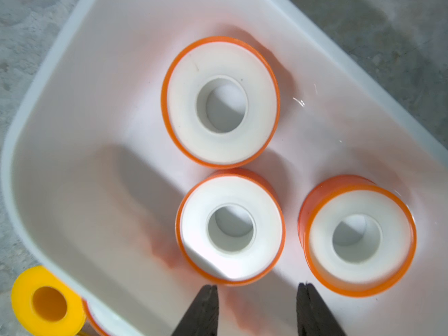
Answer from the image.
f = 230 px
**Question:** If you cropped inward from the right edge of this photo, which would be cut off first, the yellow roll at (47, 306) or the tape?
**Answer:** the tape

**Question:** Drag the yellow roll horizontally toward the nearest side edge of the frame. Which of its sides is at the front, left or right?
**Answer:** left

**Question:** After mirroring the image top-to-bottom, on which side of the gripper, left or right, would the tape sit?
**Answer:** right

